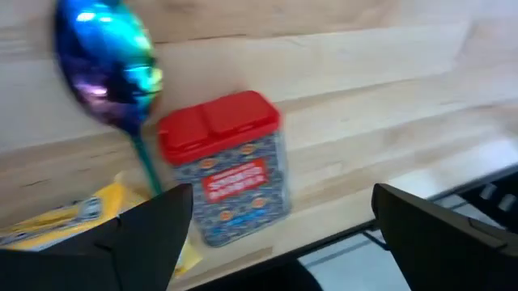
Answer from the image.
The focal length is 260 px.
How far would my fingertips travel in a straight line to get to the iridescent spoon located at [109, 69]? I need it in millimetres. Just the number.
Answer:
99
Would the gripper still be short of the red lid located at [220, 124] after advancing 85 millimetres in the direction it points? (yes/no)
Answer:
No.
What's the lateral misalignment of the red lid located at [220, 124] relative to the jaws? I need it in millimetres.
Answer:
left 31
